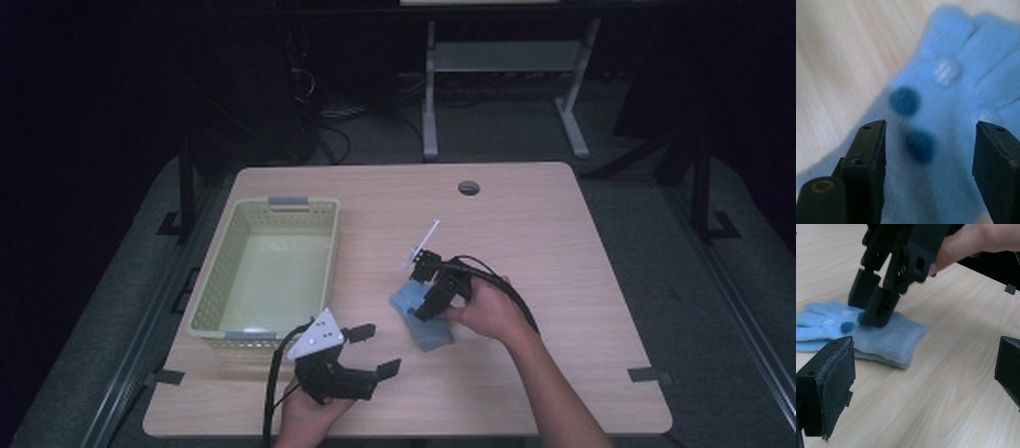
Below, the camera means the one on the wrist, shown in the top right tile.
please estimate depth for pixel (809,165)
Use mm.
146
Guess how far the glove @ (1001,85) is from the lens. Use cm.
10.4
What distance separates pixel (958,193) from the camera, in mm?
96
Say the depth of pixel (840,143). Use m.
0.145
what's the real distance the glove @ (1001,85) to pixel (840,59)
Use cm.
8.8
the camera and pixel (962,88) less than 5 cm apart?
no
